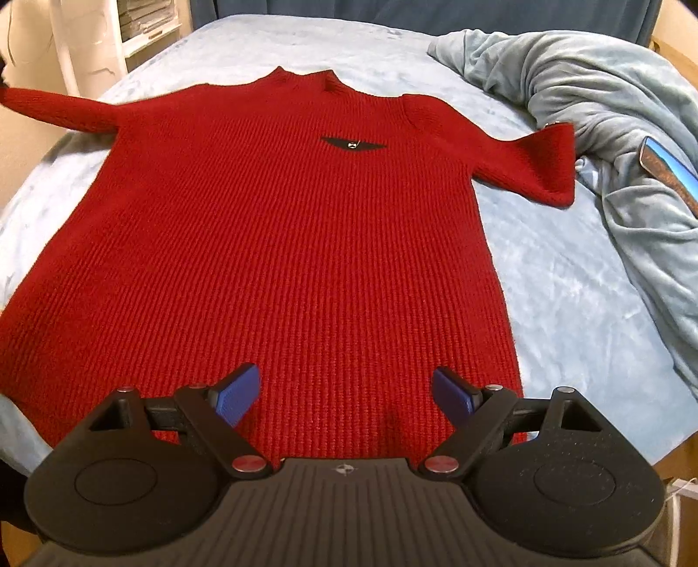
Q1. camera to the red knit sweater near x=279, y=244 distance pls
Give it in centimeters. Round it. Format: JSON
A1. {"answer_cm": 29}

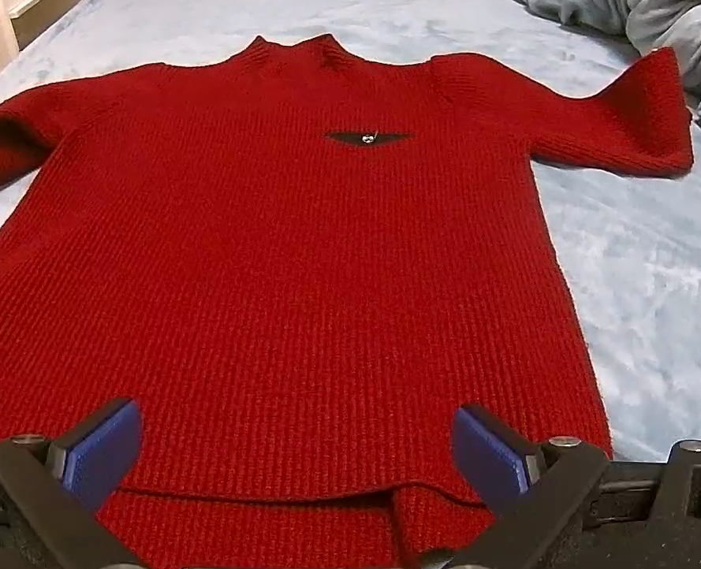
Q2. camera to the red knitted sweater near x=279, y=277 distance pls
Give it in centimeters. Round it. Format: JSON
A2. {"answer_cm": 44}

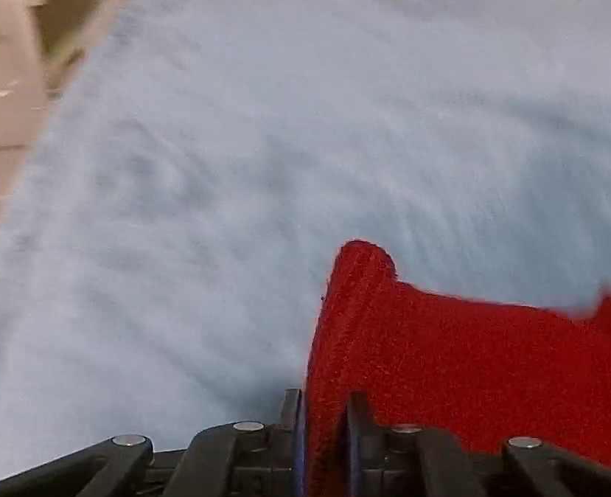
Q3. camera to the pale blue blanket near x=382, y=105 distance pls
Give it in centimeters. Round it. Format: JSON
A3. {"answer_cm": 51}

